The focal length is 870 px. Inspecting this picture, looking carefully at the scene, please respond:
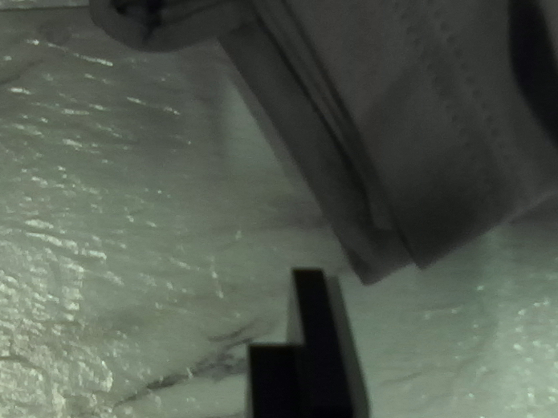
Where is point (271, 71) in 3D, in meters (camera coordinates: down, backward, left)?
(-0.031, -0.200, 0.002)

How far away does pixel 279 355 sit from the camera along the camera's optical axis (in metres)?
0.13

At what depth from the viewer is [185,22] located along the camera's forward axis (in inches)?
7.71

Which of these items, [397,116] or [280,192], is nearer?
[397,116]

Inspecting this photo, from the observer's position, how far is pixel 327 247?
21.4 cm

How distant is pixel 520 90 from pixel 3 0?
0.12m

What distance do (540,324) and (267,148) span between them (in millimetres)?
79

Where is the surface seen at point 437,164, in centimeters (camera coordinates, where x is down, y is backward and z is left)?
(-0.9, -18.5, -3.3)

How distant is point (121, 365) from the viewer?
217 mm

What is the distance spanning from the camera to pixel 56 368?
0.22 metres

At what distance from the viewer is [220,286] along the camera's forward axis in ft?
0.71

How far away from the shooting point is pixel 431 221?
0.613 feet

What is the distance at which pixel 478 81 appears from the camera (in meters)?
0.18

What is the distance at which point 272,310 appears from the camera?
0.706 ft

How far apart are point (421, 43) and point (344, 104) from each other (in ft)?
0.06

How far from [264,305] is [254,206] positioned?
0.03 metres

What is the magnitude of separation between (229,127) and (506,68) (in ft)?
0.22

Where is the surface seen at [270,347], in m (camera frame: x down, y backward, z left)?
(0.021, -0.133, 0.001)

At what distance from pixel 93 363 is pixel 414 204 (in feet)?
0.30

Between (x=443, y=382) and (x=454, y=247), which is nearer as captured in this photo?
(x=454, y=247)

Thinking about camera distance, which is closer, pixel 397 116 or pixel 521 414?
pixel 397 116
